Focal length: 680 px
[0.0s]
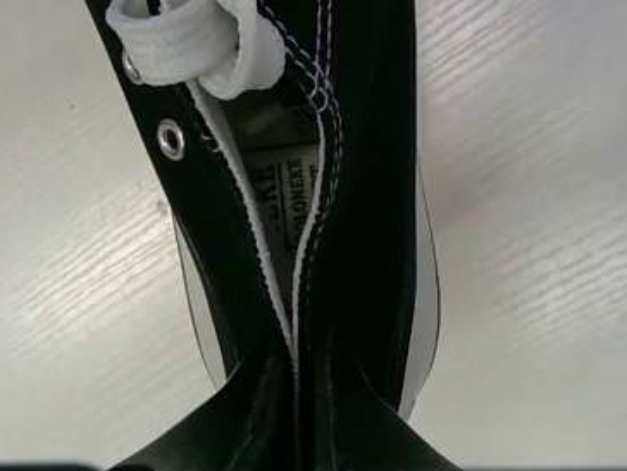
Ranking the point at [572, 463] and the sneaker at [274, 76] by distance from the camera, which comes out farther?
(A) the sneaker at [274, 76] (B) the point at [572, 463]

B

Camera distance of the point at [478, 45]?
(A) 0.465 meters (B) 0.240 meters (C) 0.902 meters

B

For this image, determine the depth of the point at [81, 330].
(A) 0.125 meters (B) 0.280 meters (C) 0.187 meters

B

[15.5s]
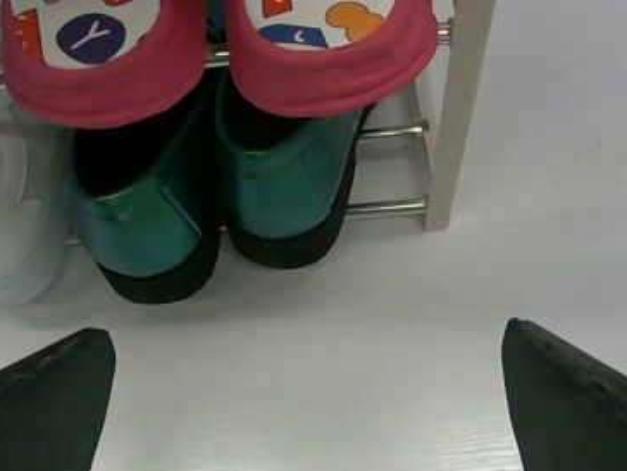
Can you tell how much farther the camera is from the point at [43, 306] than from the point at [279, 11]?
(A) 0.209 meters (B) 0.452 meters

A

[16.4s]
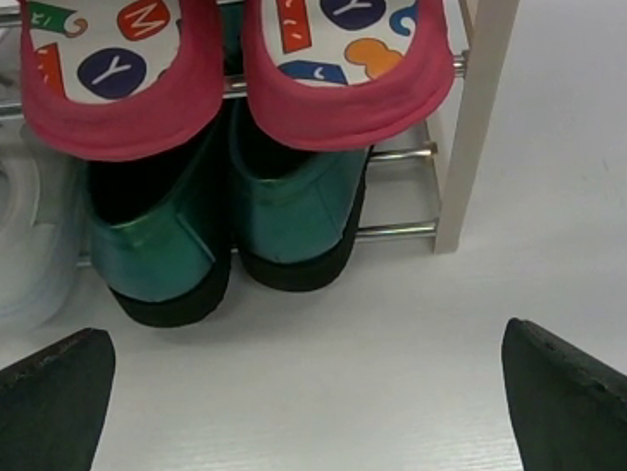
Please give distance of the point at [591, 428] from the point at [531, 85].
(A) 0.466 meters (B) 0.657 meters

A

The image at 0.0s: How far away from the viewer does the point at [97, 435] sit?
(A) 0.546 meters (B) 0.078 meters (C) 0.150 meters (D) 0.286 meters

D

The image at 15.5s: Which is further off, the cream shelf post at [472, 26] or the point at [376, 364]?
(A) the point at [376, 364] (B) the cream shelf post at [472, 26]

A

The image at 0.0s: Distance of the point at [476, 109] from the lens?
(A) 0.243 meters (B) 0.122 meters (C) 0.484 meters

A

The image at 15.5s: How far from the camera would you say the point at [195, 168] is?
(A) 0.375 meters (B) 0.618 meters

A

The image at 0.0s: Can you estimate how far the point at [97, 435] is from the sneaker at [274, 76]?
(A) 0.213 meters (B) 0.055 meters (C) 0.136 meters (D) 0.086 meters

A

